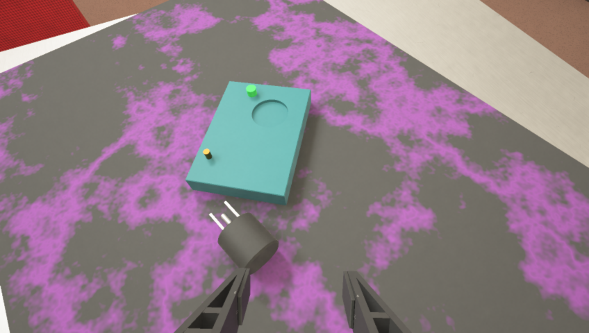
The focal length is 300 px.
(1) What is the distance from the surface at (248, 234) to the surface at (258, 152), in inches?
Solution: Around 2.8 inches.
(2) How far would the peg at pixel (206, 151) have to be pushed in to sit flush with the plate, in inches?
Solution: Around 0.3 inches.
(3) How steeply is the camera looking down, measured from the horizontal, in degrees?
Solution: Around 58°.
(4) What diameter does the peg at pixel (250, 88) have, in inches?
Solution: Around 0.3 inches.
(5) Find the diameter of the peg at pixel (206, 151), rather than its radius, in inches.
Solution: Around 0.2 inches.
